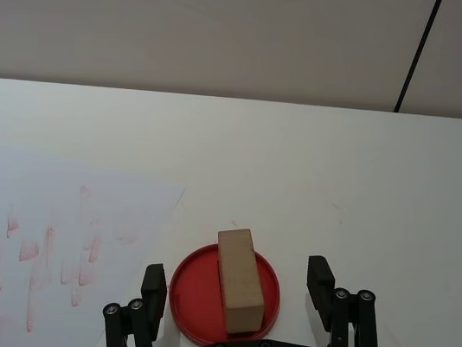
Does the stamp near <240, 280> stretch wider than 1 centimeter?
yep
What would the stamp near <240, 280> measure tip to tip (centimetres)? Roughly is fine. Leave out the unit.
6
